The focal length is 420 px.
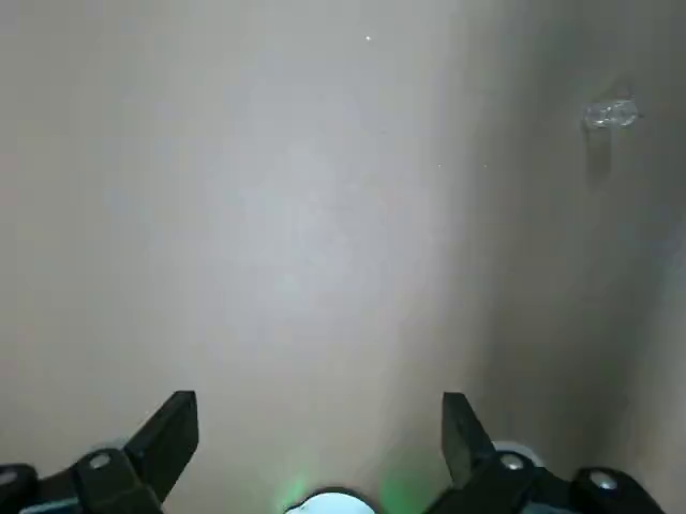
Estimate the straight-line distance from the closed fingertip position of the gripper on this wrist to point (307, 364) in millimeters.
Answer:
492

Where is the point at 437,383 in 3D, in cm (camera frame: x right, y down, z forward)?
(13.8, 18.0, 61.8)

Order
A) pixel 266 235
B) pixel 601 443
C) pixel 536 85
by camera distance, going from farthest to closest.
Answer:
pixel 601 443
pixel 266 235
pixel 536 85

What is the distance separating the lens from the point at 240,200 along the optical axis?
568mm

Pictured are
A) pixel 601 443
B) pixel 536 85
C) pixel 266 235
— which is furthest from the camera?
pixel 601 443

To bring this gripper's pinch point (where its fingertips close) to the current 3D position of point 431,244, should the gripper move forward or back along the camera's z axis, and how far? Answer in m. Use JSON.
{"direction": "forward", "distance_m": 0.400}

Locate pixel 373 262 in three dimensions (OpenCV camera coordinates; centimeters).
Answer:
(3.9, 0.0, 57.2)

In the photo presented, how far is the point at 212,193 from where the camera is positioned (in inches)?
22.39

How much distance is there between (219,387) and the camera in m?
0.666

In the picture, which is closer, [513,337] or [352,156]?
[352,156]

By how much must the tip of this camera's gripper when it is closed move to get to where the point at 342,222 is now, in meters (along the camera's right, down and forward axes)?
(0.005, -0.105, 0.404)

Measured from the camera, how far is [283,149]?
0.540 meters

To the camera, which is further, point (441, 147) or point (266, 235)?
point (266, 235)

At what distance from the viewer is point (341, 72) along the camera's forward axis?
1.652ft

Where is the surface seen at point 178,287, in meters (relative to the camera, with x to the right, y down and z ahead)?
(-0.248, 0.037, 0.619)

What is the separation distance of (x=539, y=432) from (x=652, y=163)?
40.4 cm

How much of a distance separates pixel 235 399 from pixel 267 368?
0.277 feet

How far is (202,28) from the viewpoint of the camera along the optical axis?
506 mm

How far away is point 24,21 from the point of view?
0.528 m

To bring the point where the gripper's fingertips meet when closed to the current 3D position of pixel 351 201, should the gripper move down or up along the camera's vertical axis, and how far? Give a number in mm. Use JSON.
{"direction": "up", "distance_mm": 131}

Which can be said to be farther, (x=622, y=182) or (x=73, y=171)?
(x=73, y=171)

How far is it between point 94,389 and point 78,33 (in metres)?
0.542

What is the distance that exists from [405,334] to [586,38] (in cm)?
42.4

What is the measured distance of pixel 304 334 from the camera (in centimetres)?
61.9

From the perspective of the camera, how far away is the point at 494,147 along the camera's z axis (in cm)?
51.0

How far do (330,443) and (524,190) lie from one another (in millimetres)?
485

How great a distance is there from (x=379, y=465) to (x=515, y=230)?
430 millimetres
